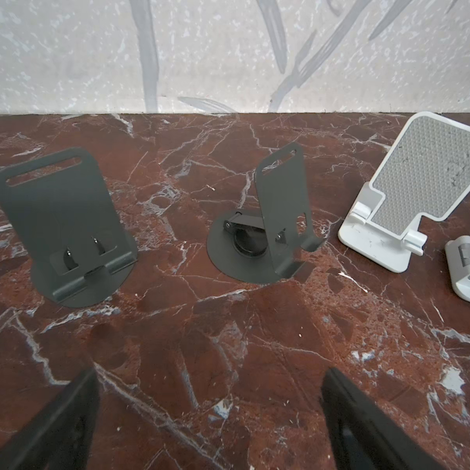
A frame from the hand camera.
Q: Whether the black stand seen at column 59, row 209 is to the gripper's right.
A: nope
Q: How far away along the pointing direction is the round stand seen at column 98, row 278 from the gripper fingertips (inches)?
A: 3.7 in ahead.
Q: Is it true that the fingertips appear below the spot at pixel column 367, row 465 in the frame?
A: Nope.
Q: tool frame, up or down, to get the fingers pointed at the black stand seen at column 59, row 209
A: It's up.
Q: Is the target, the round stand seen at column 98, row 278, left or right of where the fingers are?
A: Left, that's it.
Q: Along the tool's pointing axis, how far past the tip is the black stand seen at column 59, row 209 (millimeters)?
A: It's 94 mm.
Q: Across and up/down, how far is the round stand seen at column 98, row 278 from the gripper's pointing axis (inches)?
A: You'd move 3.2 in left and 1.0 in down.
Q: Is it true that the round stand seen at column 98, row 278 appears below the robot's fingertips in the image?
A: Nope.
